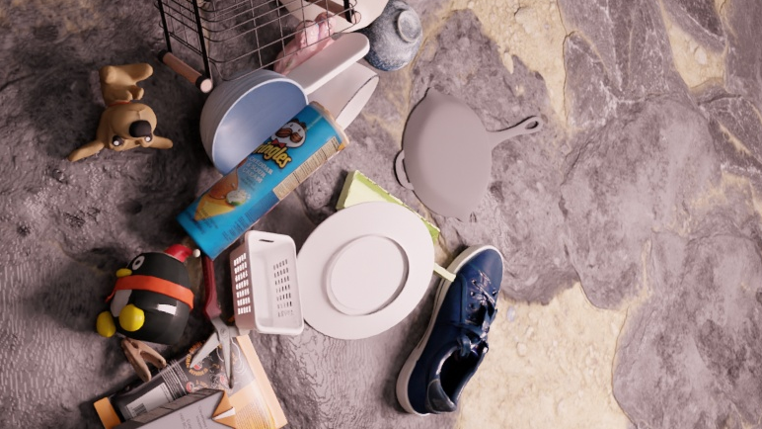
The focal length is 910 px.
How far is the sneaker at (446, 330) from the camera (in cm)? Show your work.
Opposite edges: (494, 246), (417, 414)
Physical size across the line of sight ≈ 27.2 cm
Size in pixels = √((494 − 417)² + (414 − 246)²) = 185 px
Distance = focal length × physical size / size in pixels = 910 × 27.2 / 185 = 133.8 cm
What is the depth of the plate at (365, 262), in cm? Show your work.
Opposite edges: (296, 266), (434, 266)
Physical size across the line of sight ≈ 18.8 cm
Size in pixels = 434 − 296 = 138 px
Distance = focal length × physical size / size in pixels = 910 × 18.8 / 138 = 124.0 cm
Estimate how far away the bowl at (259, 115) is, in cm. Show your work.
Opposite edges: (209, 159), (297, 83)
Physical size across the line of sight ≈ 14.8 cm
Size in pixels = √((297 − 209)² + (159 − 83)²) = 116 px
Distance = focal length × physical size / size in pixels = 910 × 14.8 / 116 = 116.1 cm
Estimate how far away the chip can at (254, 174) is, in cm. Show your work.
Opposite edges: (192, 240), (333, 119)
Physical size across the line of sight ≈ 23.2 cm
Size in pixels = √((333 − 192)² + (240 − 119)²) = 186 px
Distance = focal length × physical size / size in pixels = 910 × 23.2 / 186 = 113.5 cm
